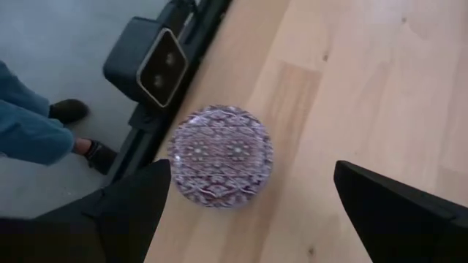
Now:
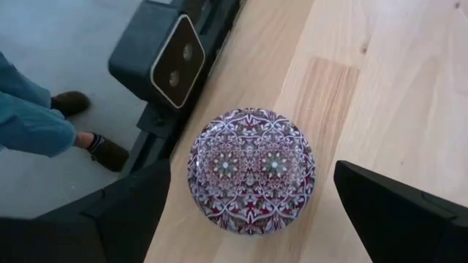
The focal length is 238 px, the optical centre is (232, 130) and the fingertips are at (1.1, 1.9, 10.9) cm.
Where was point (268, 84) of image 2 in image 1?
[243, 86]
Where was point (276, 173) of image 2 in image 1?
[239, 157]
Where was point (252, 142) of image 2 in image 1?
[220, 132]
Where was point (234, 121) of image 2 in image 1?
[206, 115]
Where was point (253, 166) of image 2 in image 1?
[221, 151]
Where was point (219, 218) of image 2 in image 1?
[192, 194]
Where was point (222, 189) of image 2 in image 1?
[195, 170]
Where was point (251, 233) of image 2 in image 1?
[218, 206]
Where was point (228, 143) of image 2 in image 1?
[200, 133]
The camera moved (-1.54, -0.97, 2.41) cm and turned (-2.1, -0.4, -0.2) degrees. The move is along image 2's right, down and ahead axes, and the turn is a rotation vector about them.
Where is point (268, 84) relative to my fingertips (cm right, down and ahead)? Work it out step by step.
Match in image 1: (243, 86)
Lens distortion: small
Corrected for the turn = (243, 86) rotated by (2.1, 0.4, 0.2) degrees = (245, 77)
Disparity in x = 245 − 268 = -23 px
Pixels from centre = 245 − 232 = 13 px
Depth = (focal length × move right − pixels from centre × move ahead) ÷ disparity = (238 × (-1.54) − 13 × 2.41) ÷ (-23) = (-366.52 − 31.33) ÷ (-23) = -397.85 ÷ (-23) = 17.3 cm
Right of the camera = (x − centre x) × depth ÷ focal length = (268 − 232) × 17.3 ÷ 238 = 2.6 cm
Down from the camera = (y − centre y) × depth ÷ focal length = (84 − 130) × 17.3 ÷ 238 = -3.3 cm
Offset = (right, down, depth) − fingertips = (2.6, -3.3, 17.3) − (1.1, 1.9, 10.9) = (1.5, -5.2, 6.4) cm
Between the fingers? no
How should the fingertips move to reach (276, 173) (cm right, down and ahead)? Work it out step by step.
Match in image 1: (239, 157)
Lens distortion: small
Corrected for the turn = (239, 157) rotated by (2.1, 0.4, 0.2) degrees = (241, 148)
Disparity in x = 241 − 276 = -35 px
Pixels from centre = 241 − 232 = 9 px
Depth = (focal length × move right − pixels from centre × move ahead) ÷ disparity = (238 × (-1.54) − 9 × 2.41) ÷ (-35) = (-366.52 − 21.69) ÷ (-35) = -388.21 ÷ (-35) = 11.1 cm
Right of the camera = (x − centre x) × depth ÷ focal length = (276 − 232) × 11.1 ÷ 238 = 2.1 cm
Down from the camera = (y − centre y) × depth ÷ focal length = (173 − 130) × 11.1 ÷ 238 = 2.0 cm
Offset = (right, down, depth) − fingertips = (2.1, 2.0, 11.1) − (1.1, 1.9, 10.9) = (1.0, 0.1, 0.2) cm
Between the fingers? yes
